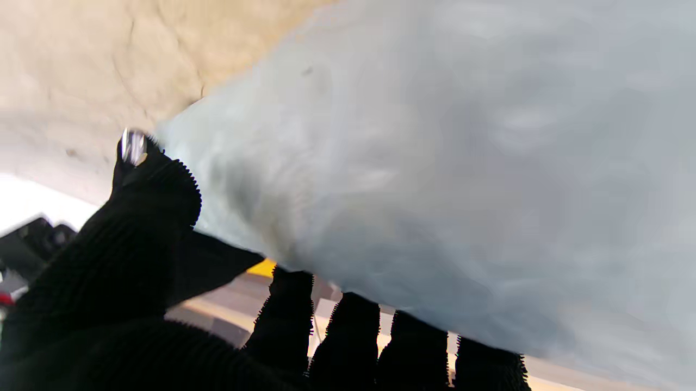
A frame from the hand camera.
Pixel (87, 140) or pixel (81, 54), farther from camera?
A: pixel (81, 54) B: pixel (87, 140)

B

How far back from the lens is pixel (37, 159)?
A: 5.0 inches B: 18.0 inches C: 9.5 inches

B

In the actual world, pixel (70, 111) is how far from pixel (176, 41)?
A: 1.6 inches B: 16.0 inches C: 7.5 inches D: 3.5 inches

C

Measure the straight-line distance from pixel (81, 54) to pixel (37, 159).
A: 16.5 inches B: 24.2 inches

A

Tell me the distance from the viewpoint to pixel (223, 81).
A: 12.2 inches B: 2.1 inches C: 3.8 inches D: 6.8 inches

D

